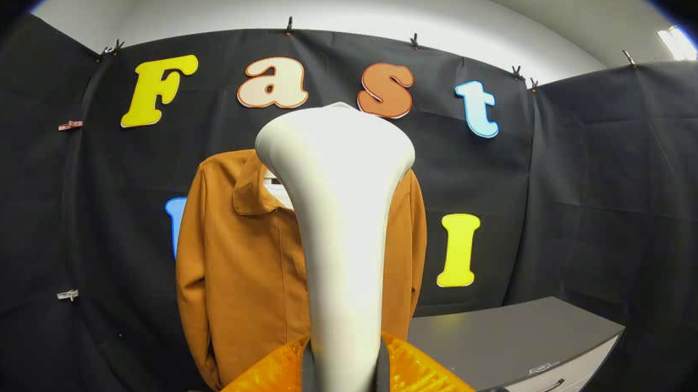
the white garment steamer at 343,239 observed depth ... 110 mm
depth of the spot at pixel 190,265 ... 374 mm
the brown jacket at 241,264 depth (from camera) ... 396 mm
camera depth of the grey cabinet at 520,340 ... 391 mm
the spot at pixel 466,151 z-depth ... 952 mm
